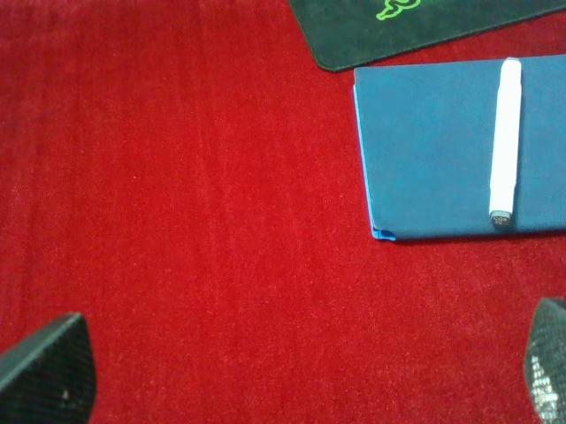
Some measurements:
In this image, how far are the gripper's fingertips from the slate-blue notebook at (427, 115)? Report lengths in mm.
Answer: roughly 333 mm
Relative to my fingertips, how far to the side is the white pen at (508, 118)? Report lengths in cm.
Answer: 16.5 cm right
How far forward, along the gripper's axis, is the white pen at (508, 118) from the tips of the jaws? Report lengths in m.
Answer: roughly 0.301 m
